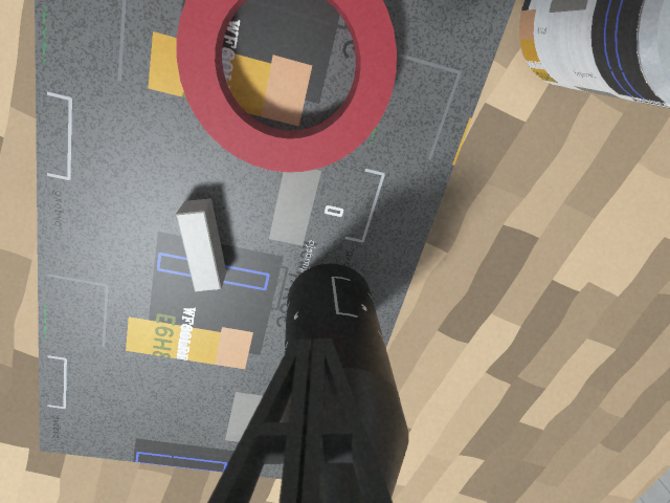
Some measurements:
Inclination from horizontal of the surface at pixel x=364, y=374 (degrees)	90°
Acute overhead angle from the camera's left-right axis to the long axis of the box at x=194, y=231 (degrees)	86°
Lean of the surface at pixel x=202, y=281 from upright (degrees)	90°
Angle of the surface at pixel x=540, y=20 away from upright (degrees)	0°
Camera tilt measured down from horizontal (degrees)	64°
